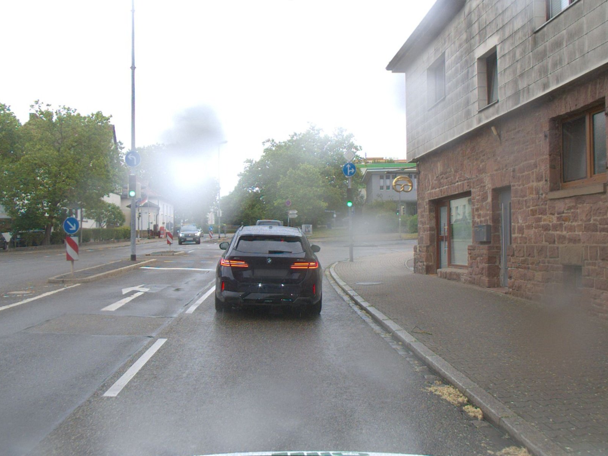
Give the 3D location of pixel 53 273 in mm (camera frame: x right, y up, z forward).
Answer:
(-7672, -1308, 18588)

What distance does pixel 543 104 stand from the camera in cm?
1106

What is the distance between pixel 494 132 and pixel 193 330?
776cm

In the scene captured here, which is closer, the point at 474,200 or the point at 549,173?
the point at 549,173

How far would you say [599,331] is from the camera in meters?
8.09

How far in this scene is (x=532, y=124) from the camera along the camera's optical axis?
37.5 ft

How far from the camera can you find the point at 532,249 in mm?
11205

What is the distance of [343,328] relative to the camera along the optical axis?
9661 millimetres

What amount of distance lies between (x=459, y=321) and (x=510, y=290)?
3269 mm

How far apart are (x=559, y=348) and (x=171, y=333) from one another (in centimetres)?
506

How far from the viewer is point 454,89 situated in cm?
1478

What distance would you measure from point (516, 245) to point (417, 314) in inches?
112

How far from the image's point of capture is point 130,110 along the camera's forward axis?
23.0 metres

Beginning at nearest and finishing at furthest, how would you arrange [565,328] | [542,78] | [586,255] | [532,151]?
[565,328], [586,255], [542,78], [532,151]

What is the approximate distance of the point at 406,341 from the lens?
8.38 meters

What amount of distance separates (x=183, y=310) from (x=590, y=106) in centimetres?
709

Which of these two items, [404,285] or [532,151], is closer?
[532,151]

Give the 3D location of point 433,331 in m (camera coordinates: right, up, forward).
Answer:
(1.82, -1.39, 8.71)

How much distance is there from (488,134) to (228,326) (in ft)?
24.0

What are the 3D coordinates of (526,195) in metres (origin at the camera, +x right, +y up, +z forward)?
(4.21, 0.59, 11.70)

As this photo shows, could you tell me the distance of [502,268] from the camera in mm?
13200

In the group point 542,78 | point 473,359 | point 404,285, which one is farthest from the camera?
point 404,285
